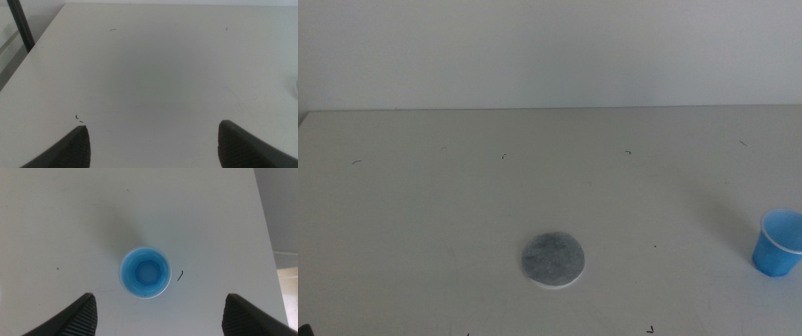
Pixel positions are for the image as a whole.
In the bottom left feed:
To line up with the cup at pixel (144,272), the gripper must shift left.
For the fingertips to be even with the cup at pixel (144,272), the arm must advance 23.4 cm.
